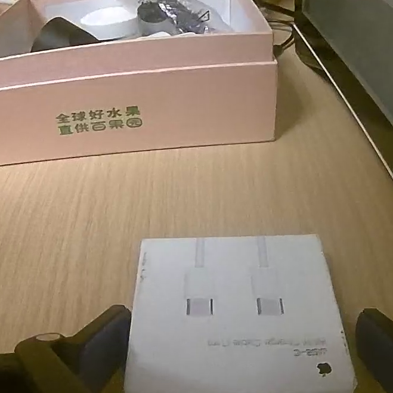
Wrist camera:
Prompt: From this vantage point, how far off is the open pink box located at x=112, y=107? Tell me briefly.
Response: Somewhere near 24.3 cm.

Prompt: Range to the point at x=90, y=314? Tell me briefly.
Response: 17.2 cm.

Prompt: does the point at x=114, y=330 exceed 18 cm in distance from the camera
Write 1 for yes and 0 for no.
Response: 0

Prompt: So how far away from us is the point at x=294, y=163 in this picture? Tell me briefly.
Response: Roughly 24.6 cm from the viewpoint.

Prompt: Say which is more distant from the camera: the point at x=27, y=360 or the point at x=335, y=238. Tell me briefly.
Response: The point at x=335, y=238 is farther.

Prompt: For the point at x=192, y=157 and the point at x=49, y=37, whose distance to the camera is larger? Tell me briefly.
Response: The point at x=49, y=37 lies farther out.

